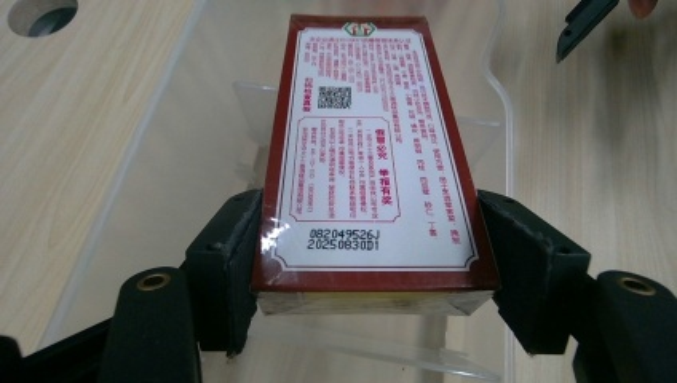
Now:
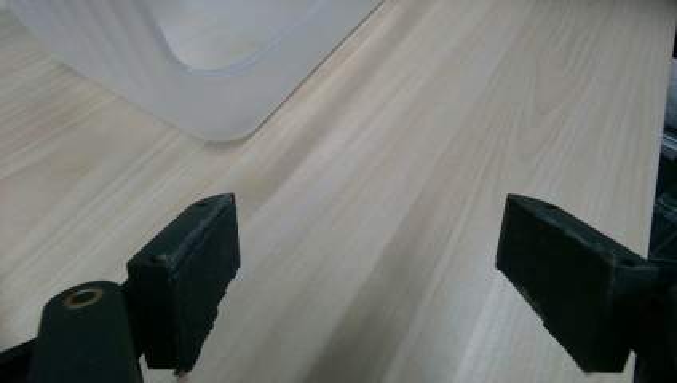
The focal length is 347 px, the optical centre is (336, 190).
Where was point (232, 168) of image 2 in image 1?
out of view
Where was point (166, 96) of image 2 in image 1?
out of view
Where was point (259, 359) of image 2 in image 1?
out of view
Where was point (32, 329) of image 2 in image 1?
out of view
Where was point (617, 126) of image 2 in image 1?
out of view
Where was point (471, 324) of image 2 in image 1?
out of view
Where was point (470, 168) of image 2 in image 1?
out of view
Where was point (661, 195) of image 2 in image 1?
out of view
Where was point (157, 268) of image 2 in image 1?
on the gripper
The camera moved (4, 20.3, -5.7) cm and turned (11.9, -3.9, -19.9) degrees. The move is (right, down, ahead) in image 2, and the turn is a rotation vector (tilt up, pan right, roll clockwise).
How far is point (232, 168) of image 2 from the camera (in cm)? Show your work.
Match in image 1: out of view, so can't triangulate
Depth ~ 16.5 cm
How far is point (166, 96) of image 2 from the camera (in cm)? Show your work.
Match in image 1: out of view, so can't triangulate
Depth ~ 14.3 cm
